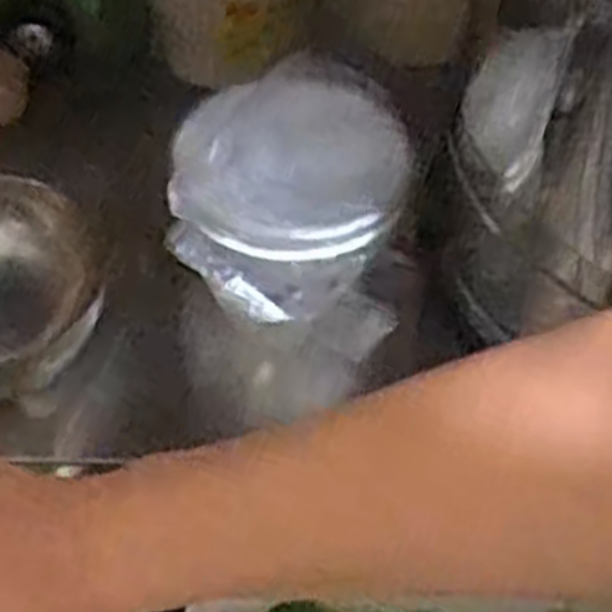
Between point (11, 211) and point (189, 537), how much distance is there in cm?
36.8

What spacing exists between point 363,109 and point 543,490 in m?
0.40

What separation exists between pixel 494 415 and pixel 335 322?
359 millimetres

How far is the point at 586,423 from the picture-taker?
0.36 meters

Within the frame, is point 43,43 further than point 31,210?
Yes

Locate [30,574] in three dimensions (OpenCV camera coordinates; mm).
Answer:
(-89, 85, 370)

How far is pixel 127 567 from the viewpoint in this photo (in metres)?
0.38

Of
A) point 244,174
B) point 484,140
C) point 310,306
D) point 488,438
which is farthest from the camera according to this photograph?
point 484,140

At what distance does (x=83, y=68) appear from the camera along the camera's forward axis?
0.86 meters

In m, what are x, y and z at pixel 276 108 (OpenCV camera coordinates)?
(-0.019, -0.126, 0.704)

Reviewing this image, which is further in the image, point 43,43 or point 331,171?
point 43,43

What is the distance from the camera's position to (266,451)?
0.39 meters

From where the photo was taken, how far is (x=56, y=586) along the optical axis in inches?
14.65

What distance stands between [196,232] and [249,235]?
0.04 metres

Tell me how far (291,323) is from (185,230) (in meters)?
0.09

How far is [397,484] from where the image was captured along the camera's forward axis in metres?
0.37

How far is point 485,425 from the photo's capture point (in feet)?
1.21

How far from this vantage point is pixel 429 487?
0.37 metres

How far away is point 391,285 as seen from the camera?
0.71 m

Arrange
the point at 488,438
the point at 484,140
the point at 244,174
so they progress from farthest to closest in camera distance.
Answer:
1. the point at 484,140
2. the point at 244,174
3. the point at 488,438

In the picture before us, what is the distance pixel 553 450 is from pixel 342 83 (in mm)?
419

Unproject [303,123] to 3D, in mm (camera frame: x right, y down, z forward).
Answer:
(-2, -117, 707)
